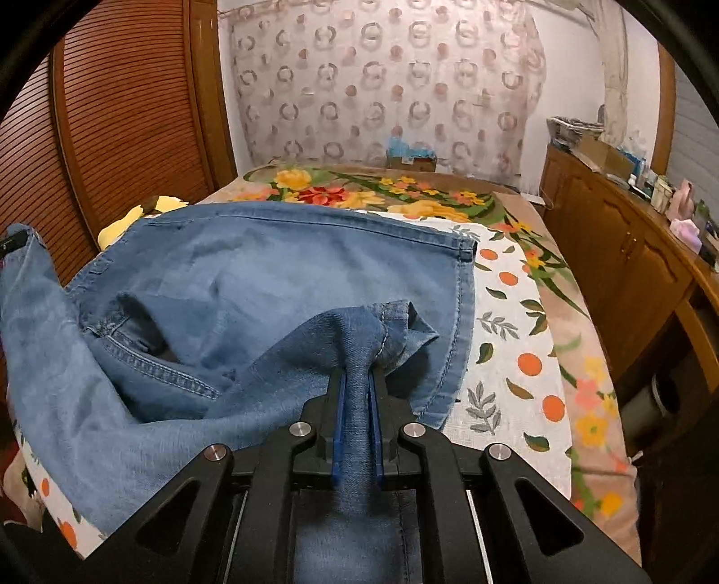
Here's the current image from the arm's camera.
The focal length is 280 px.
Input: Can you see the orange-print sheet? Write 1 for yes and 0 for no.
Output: 1
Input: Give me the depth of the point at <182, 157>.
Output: Roughly 95.6 cm
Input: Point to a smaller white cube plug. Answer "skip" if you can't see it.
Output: skip
